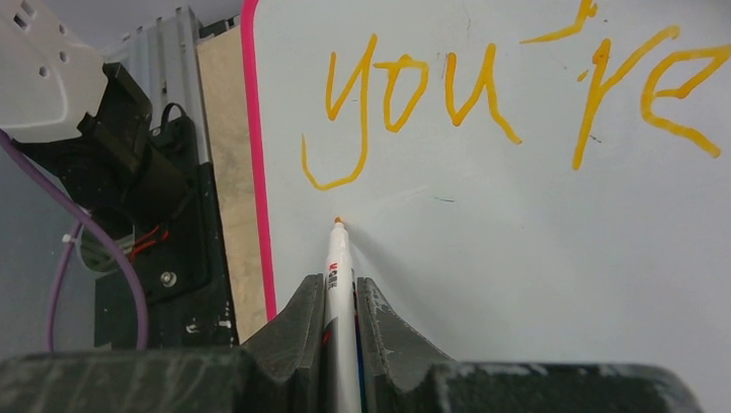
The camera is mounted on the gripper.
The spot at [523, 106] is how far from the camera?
14.9 centimeters.
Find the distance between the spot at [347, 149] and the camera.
I'd say 17.6 centimeters.
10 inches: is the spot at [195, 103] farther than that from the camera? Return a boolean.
True
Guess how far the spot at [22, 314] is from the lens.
Depth: 40.3 centimeters.
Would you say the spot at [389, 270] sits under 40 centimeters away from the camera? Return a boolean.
True
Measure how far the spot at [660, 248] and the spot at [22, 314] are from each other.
That's roughly 50.6 centimeters.
